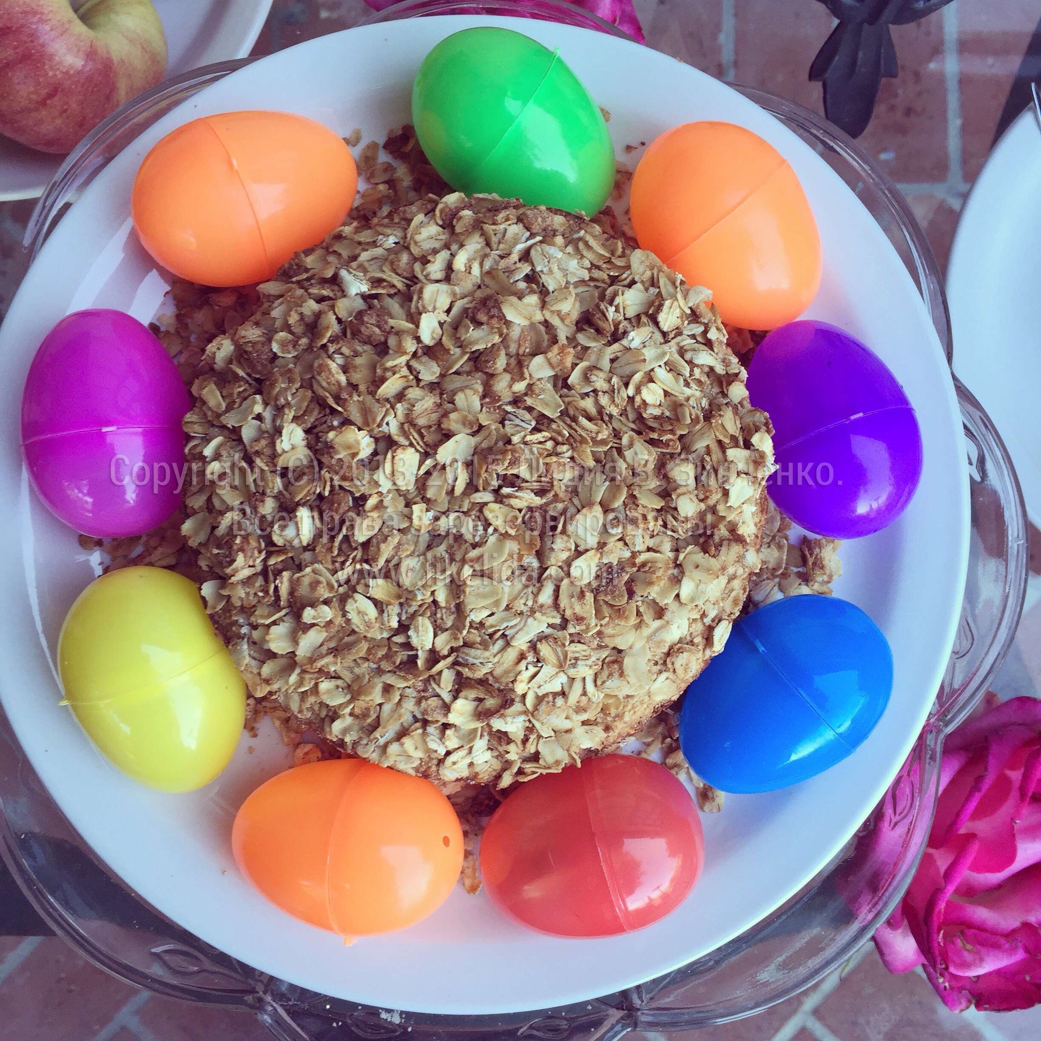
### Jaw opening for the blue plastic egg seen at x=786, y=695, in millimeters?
about 44 millimeters

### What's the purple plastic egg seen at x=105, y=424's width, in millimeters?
about 42 millimeters

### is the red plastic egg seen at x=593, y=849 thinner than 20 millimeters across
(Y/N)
N

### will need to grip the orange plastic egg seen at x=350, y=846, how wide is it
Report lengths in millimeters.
about 45 millimeters

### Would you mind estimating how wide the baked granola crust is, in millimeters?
about 145 millimeters

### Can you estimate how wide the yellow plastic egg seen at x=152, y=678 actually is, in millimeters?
about 41 millimeters

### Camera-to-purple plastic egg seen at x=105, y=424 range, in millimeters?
about 356 millimeters

